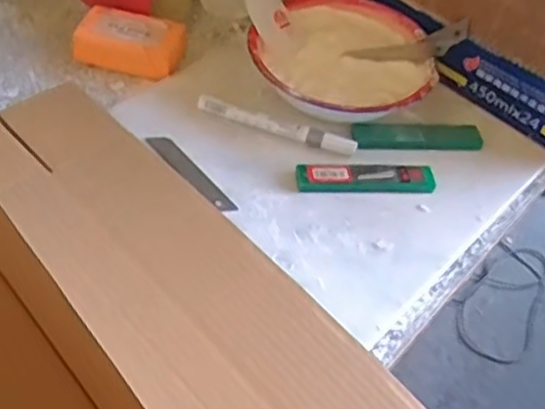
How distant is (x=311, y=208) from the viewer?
558 mm

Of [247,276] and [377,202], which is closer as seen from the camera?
[247,276]

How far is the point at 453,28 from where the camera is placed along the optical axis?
0.63 m

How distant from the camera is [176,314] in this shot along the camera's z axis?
0.47 m

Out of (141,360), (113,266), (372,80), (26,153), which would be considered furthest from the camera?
(372,80)

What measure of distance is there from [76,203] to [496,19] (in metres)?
0.39

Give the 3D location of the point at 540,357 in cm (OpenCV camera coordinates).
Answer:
(53.3, 30.5, 140.2)

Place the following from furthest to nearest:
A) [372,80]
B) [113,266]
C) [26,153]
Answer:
[372,80] > [26,153] > [113,266]

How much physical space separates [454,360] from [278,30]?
0.94 m

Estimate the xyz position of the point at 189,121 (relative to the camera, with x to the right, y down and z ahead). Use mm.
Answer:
(-73, -73, 609)

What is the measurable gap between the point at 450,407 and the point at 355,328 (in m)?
0.95

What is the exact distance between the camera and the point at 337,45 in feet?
2.11

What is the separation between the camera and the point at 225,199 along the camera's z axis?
0.56 metres

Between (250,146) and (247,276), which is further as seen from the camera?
(250,146)

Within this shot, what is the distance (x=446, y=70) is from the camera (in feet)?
2.22

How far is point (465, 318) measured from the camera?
4.703ft

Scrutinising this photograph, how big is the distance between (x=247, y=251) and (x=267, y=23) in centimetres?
23.2

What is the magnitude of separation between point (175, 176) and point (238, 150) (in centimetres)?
6.4

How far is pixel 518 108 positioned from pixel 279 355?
34.0cm

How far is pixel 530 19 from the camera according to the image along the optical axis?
583 millimetres

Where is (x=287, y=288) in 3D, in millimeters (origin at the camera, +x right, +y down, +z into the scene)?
(11, 60, 501)

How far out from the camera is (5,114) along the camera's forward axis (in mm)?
589

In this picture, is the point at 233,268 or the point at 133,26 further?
the point at 133,26
